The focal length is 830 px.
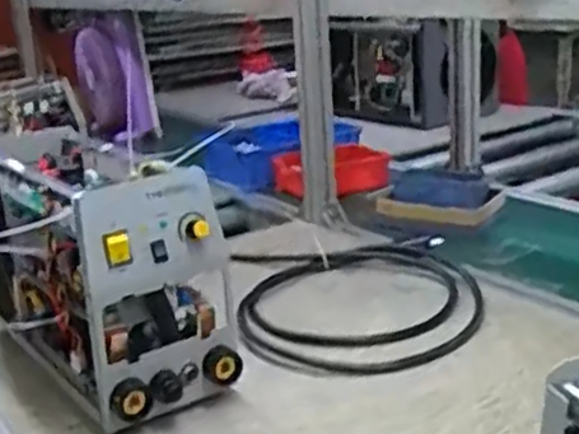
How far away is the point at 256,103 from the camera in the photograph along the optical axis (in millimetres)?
2561

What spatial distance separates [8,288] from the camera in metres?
0.988

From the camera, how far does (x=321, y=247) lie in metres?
1.205

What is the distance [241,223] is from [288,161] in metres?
0.149

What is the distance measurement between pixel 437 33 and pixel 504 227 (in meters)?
0.808

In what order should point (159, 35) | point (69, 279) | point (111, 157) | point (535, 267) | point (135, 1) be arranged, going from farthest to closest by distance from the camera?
point (159, 35)
point (135, 1)
point (535, 267)
point (111, 157)
point (69, 279)

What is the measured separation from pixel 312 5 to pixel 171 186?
24.53 inches

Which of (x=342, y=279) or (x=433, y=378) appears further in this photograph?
(x=342, y=279)

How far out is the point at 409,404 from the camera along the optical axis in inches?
32.71

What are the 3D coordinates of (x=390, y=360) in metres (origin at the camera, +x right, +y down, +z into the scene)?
(0.110, 0.158, 0.922)

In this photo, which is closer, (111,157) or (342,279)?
(111,157)

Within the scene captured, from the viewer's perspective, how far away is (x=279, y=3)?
1.482m

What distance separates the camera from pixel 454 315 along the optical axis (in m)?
1.002

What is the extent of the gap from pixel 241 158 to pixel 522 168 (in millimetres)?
624

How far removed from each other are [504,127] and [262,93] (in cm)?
80.9

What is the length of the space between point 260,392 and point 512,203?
692 mm

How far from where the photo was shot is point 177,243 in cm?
79.0

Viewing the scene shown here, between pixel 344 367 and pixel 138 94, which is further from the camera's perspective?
pixel 138 94

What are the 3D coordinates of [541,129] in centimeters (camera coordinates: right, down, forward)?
(61.9, -21.6, 206.2)

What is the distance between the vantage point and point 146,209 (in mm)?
783

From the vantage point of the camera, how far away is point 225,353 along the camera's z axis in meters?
0.836

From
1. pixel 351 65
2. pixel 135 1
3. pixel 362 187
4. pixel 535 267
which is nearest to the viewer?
pixel 535 267

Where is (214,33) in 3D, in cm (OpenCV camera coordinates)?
(-23.3, -57.0, 256.0)
